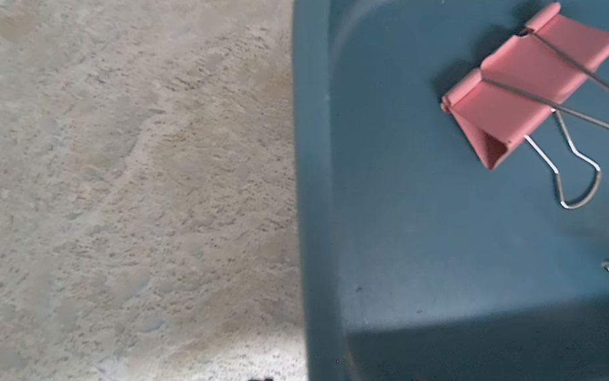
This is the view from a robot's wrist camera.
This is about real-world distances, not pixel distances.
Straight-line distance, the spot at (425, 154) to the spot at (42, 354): 11.2 cm.
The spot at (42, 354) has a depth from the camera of 12.8 cm.
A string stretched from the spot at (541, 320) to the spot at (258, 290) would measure 8.7 cm.
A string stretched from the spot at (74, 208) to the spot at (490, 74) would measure 12.1 cm.
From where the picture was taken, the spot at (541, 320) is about 13.6 cm away.
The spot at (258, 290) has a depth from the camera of 13.2 cm.
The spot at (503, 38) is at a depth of 12.6 cm.
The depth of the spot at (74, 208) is 12.5 cm.
